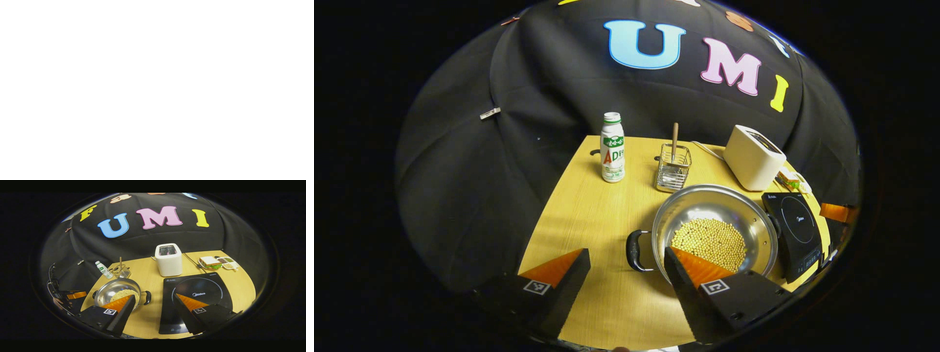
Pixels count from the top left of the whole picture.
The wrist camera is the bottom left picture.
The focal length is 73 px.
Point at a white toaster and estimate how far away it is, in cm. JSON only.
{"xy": [168, 259], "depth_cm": 30.7}
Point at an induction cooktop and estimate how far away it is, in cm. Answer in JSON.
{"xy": [196, 297], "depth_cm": 20.9}
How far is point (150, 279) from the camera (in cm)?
40.8
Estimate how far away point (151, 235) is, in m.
0.530
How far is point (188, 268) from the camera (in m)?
0.396
